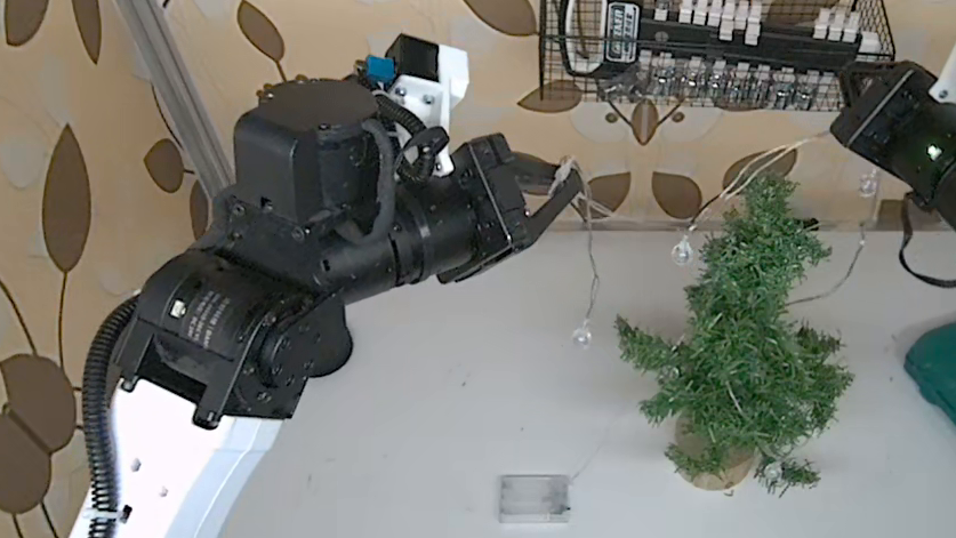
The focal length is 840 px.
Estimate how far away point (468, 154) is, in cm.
48.2
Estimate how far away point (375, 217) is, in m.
0.432
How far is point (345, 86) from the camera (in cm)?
42.0
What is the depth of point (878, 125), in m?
0.552
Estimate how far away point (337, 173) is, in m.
0.412
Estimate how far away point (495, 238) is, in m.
0.488
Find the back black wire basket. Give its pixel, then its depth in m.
(639, 10), 0.843 m
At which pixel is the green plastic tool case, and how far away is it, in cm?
(950, 383), 101.4 cm
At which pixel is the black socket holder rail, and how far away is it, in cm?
(607, 24), 86.1 cm
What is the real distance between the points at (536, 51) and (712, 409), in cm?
39.3
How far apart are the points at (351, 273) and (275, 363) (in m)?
0.076
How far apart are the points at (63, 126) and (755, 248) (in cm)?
72.7
